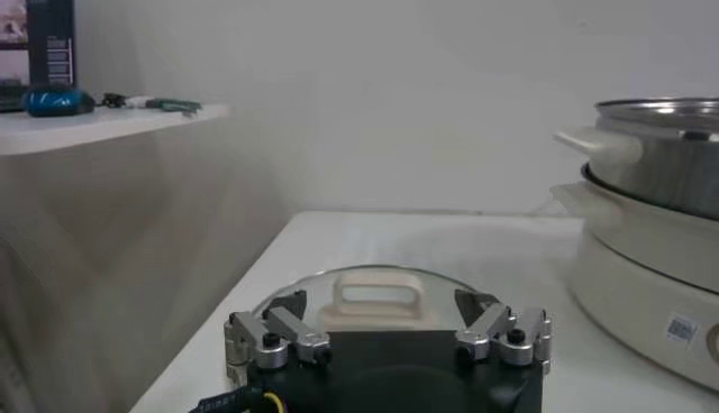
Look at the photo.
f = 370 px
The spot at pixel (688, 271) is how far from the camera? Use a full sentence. The spot at pixel (688, 271) is at a depth of 28 cm.
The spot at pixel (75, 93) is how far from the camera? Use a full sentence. The spot at pixel (75, 93) is at a depth of 44 cm.
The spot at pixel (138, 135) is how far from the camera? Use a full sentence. The spot at pixel (138, 135) is at a depth of 73 cm.
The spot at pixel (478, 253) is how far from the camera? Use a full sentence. The spot at pixel (478, 253) is at a depth of 55 cm.
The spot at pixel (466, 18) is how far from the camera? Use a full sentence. The spot at pixel (466, 18) is at a depth of 59 cm.
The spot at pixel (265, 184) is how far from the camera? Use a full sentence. The spot at pixel (265, 184) is at a depth of 73 cm.
